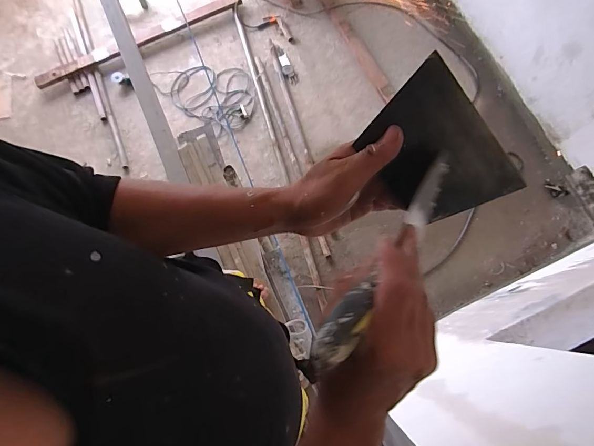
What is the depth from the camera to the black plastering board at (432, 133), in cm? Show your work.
Opposite edges: (430, 53), (522, 189)
Real span parallel to the image plane ≈ 14.9 cm
Span in pixels = sqrt((522 - 430)^2 + (189 - 53)^2) = 164 px
Focal length ≈ 370 px
Depth = focal length * real span / span in pixels = 370 * 14.9 / 164 = 33.6 cm
